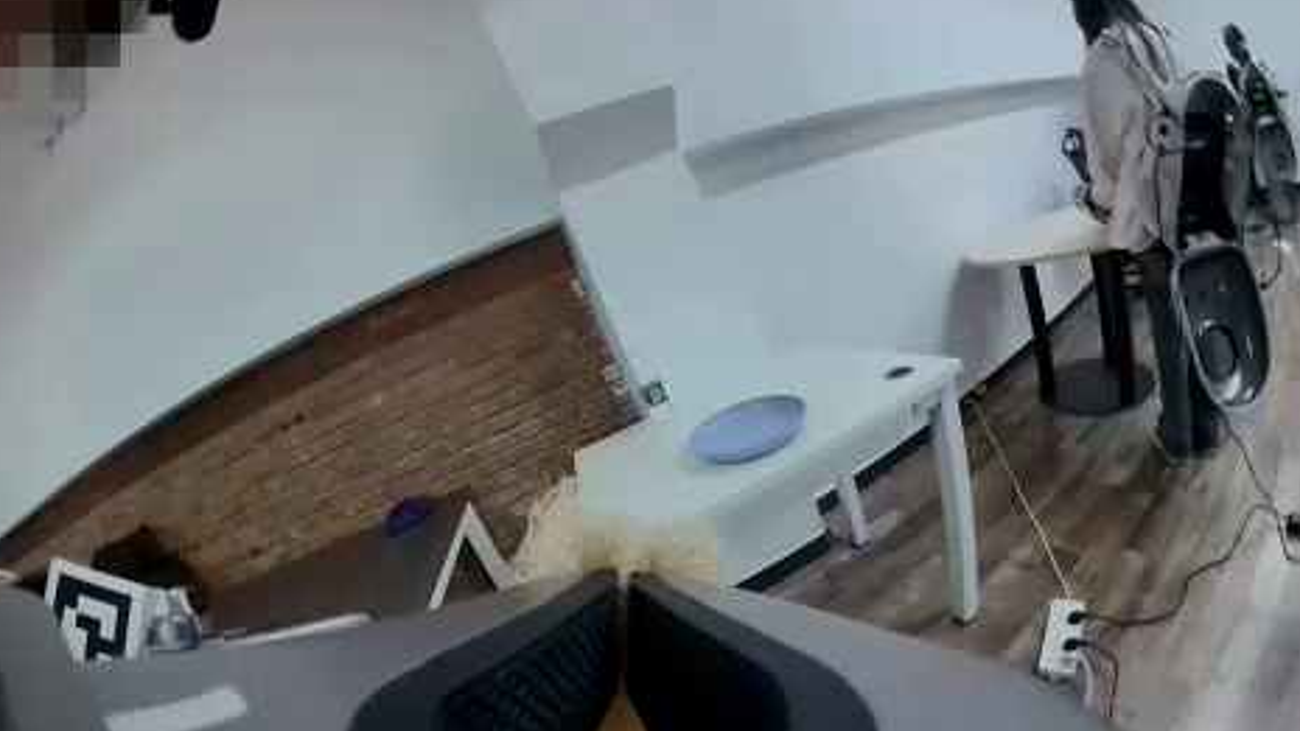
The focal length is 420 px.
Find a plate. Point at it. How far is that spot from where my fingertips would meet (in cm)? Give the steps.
Where the fingertips would meet: pixel (604, 567), depth ≈ 10.7 cm
Plate: pixel (743, 427), depth ≈ 88.5 cm
Forward = object depth − fingertip depth = 88.5 − 10.7 = 77.8 cm
Right of the fingertips ≈ 25.1 cm
Down from the fingertips ≈ 7.3 cm
Distance = √(forward² + right² + down²) = √(77.8² + 25.1² + 7.3²) = 82.1 cm
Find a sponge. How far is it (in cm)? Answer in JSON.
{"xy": [595, 550], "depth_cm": 11.6}
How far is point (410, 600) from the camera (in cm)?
76.8
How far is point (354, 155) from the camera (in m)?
1.029
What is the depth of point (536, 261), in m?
1.315
